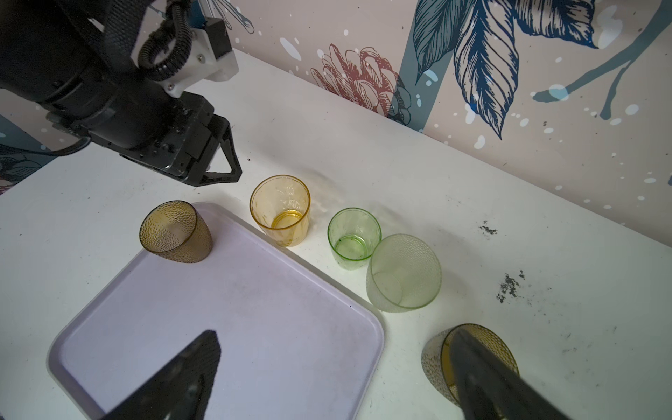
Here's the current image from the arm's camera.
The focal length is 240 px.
which way does the tray at (302, 340) move in the image to get to the smooth green tumbler at (353, 231), up or down? Answer: up
Should the gripper translate right or left in the image frame to decrease separation from the tray at (302, 340)? Answer: left
The smooth green tumbler at (353, 231) right or left of gripper? Answer: right
fingertips past the tray at (302, 340) after moving the gripper 7.2 centimetres forward? Answer: no
